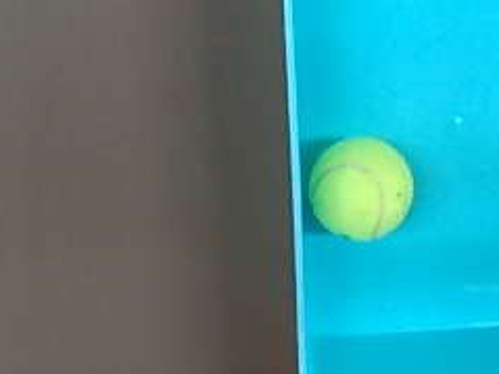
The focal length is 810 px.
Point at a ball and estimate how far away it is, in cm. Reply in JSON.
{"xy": [360, 180], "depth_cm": 47.7}
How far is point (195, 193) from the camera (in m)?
0.54
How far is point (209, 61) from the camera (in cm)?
52.0
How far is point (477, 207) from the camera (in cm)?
54.7
